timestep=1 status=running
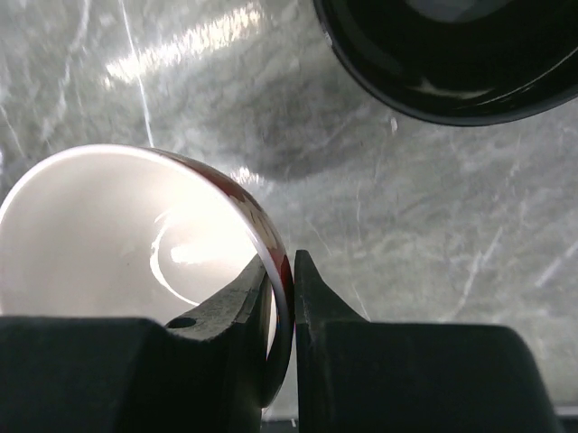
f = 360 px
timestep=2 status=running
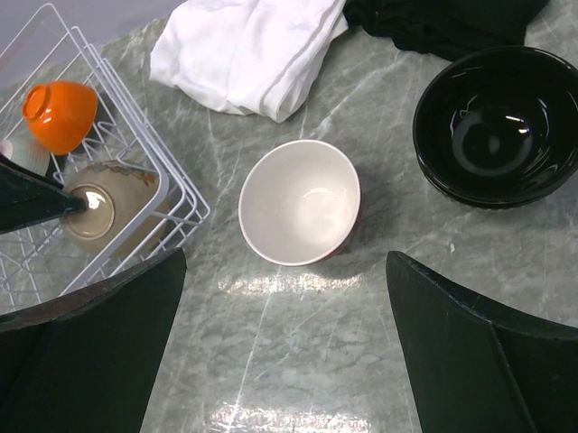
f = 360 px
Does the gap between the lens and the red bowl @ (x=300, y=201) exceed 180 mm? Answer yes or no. yes
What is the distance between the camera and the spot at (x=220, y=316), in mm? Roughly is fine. 385
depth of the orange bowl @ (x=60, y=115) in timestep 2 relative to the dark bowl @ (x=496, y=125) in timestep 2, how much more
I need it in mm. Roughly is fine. 214
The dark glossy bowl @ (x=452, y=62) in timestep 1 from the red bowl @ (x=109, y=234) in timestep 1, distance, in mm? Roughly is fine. 165
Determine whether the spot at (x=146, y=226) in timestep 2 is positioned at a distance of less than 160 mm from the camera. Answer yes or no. no
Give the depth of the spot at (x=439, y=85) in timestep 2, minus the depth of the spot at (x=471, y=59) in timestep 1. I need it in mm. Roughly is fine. 125
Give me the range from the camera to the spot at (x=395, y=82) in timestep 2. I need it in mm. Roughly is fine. 374
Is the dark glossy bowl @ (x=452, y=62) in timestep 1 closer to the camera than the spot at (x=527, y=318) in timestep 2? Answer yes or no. no
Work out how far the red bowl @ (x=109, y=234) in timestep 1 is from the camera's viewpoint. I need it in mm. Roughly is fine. 162
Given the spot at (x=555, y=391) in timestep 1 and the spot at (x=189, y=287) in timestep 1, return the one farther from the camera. spot at (x=555, y=391) in timestep 1
